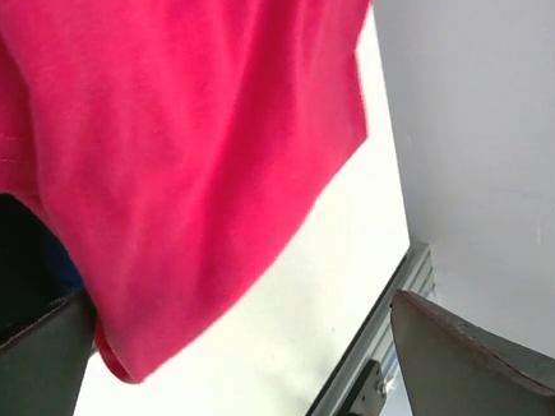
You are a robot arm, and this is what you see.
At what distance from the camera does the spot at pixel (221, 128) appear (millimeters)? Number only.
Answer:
178
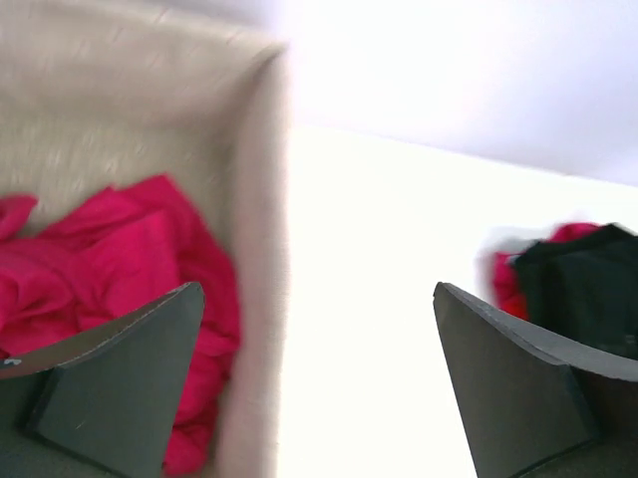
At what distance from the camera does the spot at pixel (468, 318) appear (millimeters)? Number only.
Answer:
115
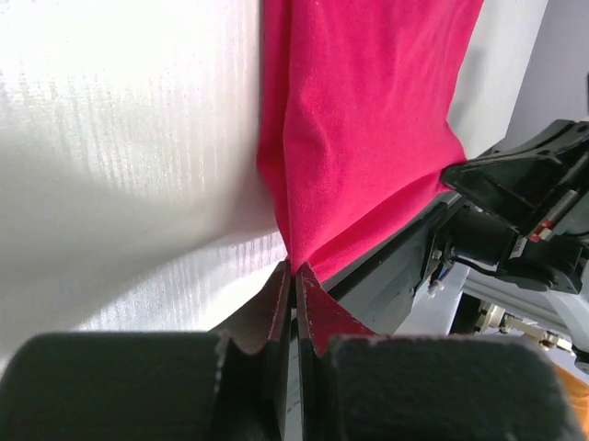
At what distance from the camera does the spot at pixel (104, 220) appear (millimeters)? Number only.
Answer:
105
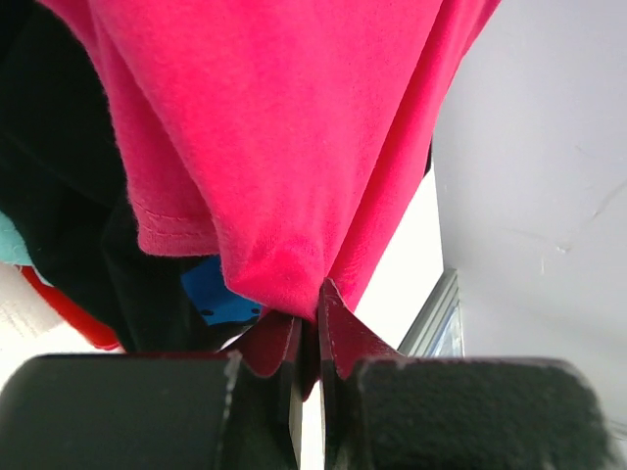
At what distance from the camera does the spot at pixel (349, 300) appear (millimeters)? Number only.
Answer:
171
